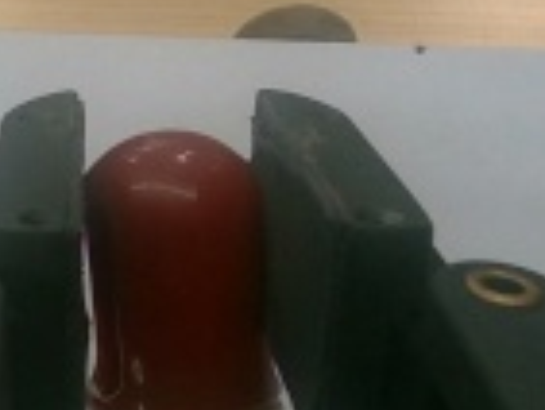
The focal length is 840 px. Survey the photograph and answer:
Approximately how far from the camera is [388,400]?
3.37 inches

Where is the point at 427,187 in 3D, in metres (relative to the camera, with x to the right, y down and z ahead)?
(0.045, -0.006, 0.269)

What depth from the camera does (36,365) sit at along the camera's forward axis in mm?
79

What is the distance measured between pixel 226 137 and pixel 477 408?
0.737 ft

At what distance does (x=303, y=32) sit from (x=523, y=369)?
0.938 ft

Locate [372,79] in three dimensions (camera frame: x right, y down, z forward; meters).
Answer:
(0.033, -0.043, 0.298)

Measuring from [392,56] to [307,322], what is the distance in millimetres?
230

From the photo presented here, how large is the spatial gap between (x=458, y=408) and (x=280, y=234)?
0.096 ft

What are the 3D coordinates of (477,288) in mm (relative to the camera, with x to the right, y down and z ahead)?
(17, 7, 79)

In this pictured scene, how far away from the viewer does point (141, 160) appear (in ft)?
0.312

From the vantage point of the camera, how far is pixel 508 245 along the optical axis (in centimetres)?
25.6

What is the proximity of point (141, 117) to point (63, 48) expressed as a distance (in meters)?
0.055

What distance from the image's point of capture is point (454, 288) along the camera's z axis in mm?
79

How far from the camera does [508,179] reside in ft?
0.883

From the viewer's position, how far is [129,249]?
93 millimetres

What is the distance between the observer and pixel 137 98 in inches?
11.93

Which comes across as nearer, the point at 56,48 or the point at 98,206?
the point at 98,206

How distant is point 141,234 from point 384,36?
261 mm

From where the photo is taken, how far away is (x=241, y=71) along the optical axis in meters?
0.307

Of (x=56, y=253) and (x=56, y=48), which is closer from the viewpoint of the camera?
(x=56, y=253)
